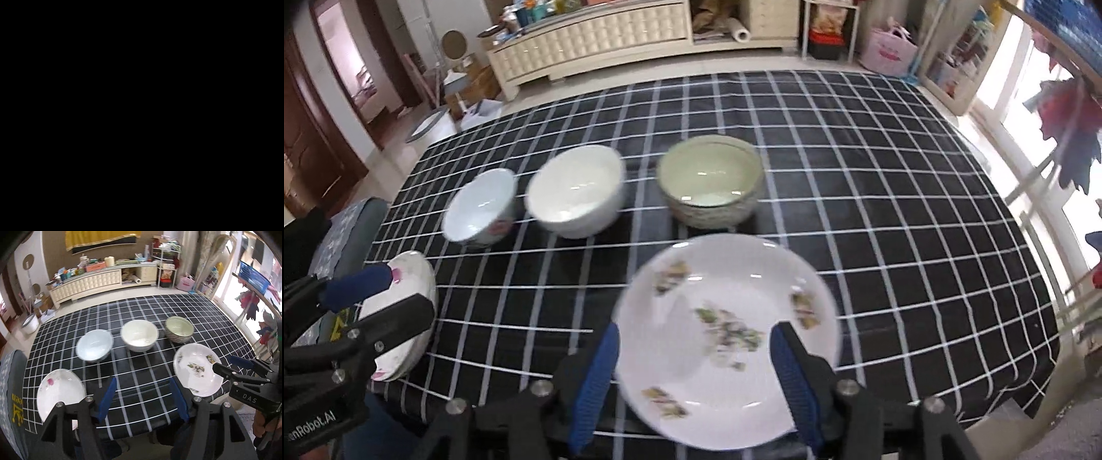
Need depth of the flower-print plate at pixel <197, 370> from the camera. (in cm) Around 28.9 cm.
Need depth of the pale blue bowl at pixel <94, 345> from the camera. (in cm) The depth is 30.8 cm.
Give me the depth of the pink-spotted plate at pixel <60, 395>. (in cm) Depth: 21.0 cm.
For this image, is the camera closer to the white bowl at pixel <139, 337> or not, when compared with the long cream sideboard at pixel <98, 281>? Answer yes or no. yes
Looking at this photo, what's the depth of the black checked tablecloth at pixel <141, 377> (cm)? 28.1 cm from the camera.
